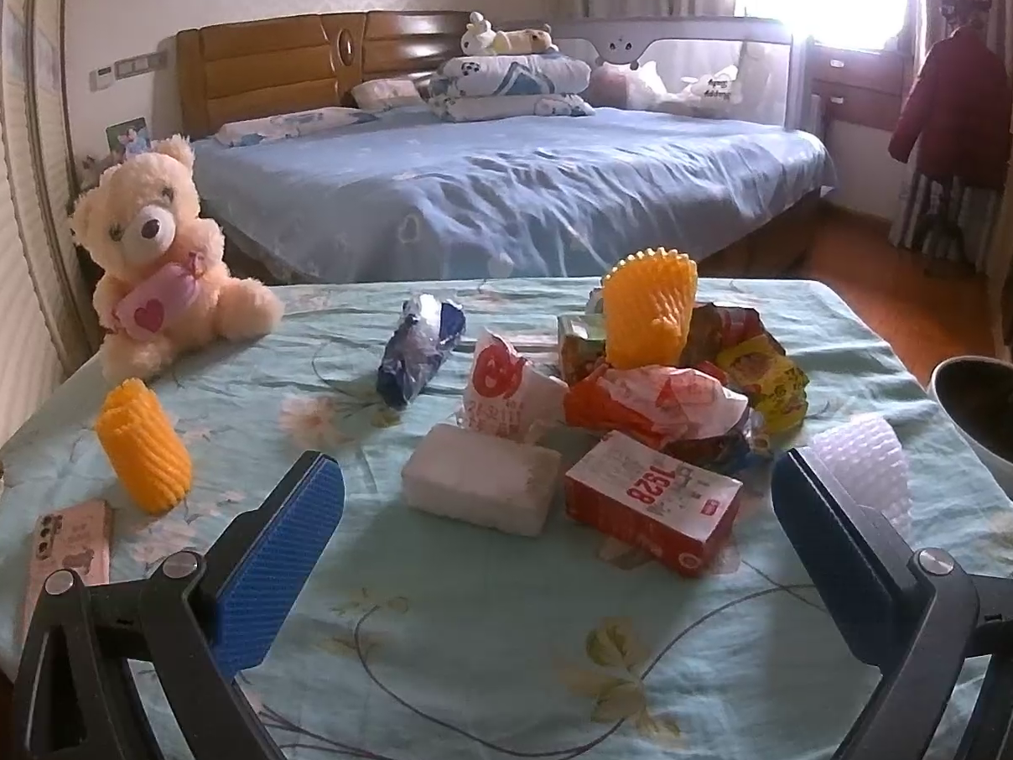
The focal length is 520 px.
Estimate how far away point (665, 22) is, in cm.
204.7
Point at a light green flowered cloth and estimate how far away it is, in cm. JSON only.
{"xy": [447, 668], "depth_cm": 18.5}
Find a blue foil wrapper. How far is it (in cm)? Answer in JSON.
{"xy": [428, 330], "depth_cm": 38.1}
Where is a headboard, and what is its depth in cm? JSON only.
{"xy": [298, 61], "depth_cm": 201.3}
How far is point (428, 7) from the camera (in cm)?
251.9
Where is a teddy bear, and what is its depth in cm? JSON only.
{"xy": [167, 296], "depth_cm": 35.4}
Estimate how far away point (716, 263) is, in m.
1.141
